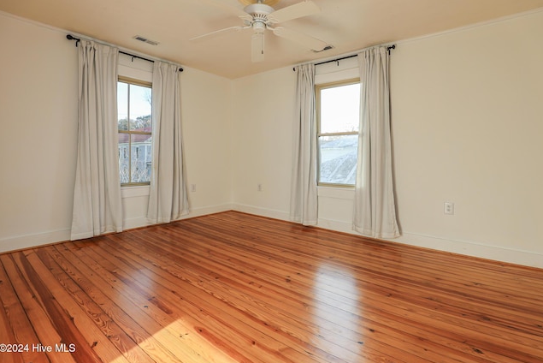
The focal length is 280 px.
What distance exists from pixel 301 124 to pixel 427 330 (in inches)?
128

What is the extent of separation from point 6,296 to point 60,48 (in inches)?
112

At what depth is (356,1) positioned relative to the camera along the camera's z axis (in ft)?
8.64

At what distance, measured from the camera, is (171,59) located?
171 inches

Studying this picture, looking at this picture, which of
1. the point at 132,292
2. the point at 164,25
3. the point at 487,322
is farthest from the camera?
the point at 164,25

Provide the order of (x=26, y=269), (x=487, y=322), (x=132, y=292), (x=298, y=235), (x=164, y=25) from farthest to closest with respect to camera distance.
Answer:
1. (x=298, y=235)
2. (x=164, y=25)
3. (x=26, y=269)
4. (x=132, y=292)
5. (x=487, y=322)

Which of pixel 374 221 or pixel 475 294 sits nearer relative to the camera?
pixel 475 294

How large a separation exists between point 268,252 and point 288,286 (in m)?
0.90

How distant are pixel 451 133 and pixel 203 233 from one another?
343cm

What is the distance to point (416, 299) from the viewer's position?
2.20 metres

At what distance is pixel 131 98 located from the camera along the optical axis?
4158 millimetres

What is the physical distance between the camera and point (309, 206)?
434 centimetres

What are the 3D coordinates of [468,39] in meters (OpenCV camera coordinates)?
(2.19, -1.58, 3.11)

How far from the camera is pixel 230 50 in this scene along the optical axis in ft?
12.8

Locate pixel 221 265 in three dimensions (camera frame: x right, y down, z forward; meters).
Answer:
(-0.52, 0.86, 2.84)

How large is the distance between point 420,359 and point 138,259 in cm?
265

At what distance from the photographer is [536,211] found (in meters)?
2.82

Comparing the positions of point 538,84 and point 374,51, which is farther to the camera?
point 374,51

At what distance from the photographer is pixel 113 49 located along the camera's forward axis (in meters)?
3.73

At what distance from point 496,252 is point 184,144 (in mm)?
4509

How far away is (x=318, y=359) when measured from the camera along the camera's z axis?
1520 mm

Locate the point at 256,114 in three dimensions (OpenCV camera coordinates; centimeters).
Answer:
(-27, -125, 517)

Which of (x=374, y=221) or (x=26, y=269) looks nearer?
(x=26, y=269)
